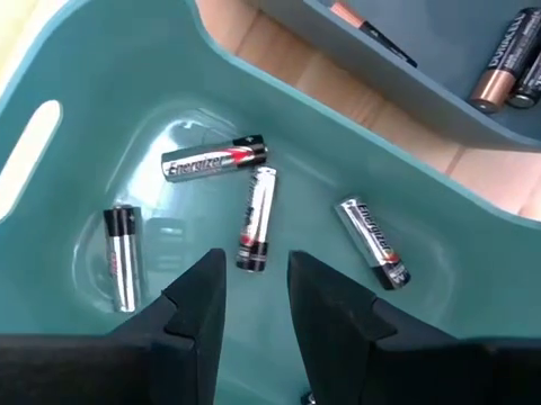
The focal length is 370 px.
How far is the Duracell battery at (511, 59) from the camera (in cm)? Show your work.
Actual size: about 1.5 cm
Endpoints: (495, 50), (525, 67)
Size in pixels = sqrt((525 - 495)^2 + (67 - 50)^2) = 34 px
Depth = focal length * actual size / size in pixels = 370 * 1.5 / 34 = 16.3 cm
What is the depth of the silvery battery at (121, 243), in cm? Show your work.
Actual size: about 5.1 cm
Endpoints: (120, 206), (124, 312)
Size in pixels = sqrt((124 - 120)^2 + (312 - 206)^2) = 106 px
Depth = focal length * actual size / size in pixels = 370 * 5.1 / 106 = 17.8 cm
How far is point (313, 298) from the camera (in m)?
0.082
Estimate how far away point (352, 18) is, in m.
0.170
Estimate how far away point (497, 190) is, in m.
0.184
